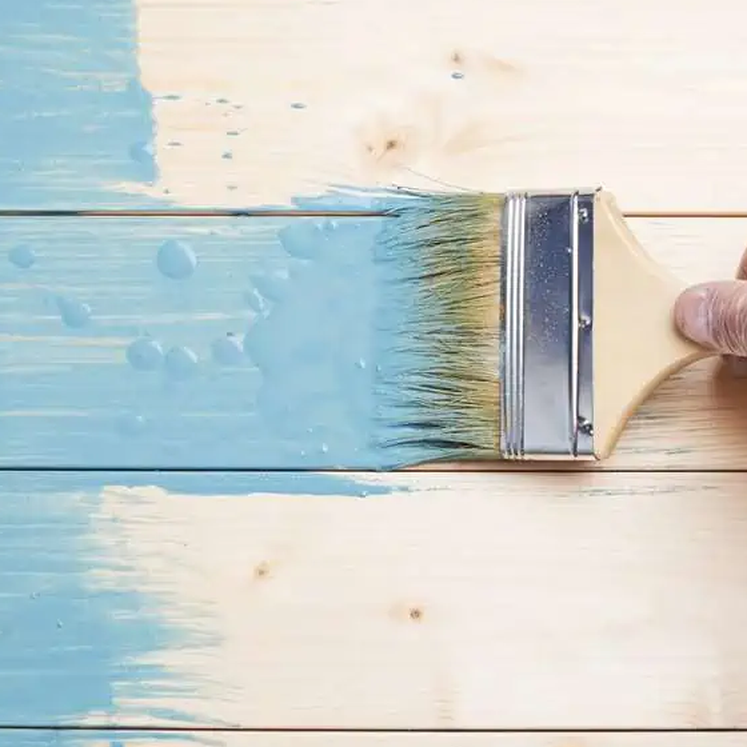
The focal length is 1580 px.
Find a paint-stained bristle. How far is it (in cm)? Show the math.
Position in the image: (442, 324)
Edges: (442, 196), (442, 455)
Size in pixels = 455 - 196 = 259 px
Real size: about 10.2 cm
Distance = focal length * real size / size in pixels = 1580 * 10.2 / 259 = 62.2 cm
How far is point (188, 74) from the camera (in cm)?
64.9
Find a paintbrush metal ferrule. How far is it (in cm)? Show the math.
Position in the image: (546, 326)
Edges: (546, 459), (548, 192)
Size in pixels = sqrt((548 - 546)^2 + (459 - 192)^2) = 267 px
Real size: about 10.2 cm
Distance = focal length * real size / size in pixels = 1580 * 10.2 / 267 = 60.4 cm
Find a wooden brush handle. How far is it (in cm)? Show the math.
Position in the image: (630, 324)
Edges: (608, 455), (614, 196)
Size in pixels = sqrt((614 - 608)^2 + (455 - 196)^2) = 259 px
Real size: about 9.9 cm
Distance = focal length * real size / size in pixels = 1580 * 9.9 / 259 = 60.4 cm
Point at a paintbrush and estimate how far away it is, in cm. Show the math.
Position in the image: (519, 326)
Edges: (383, 318), (708, 352)
Size in pixels = sqrt((708 - 383)^2 + (352 - 318)^2) = 327 px
Real size: about 12.5 cm
Distance = focal length * real size / size in pixels = 1580 * 12.5 / 327 = 60.4 cm
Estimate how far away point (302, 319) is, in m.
0.641
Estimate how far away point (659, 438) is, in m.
0.634
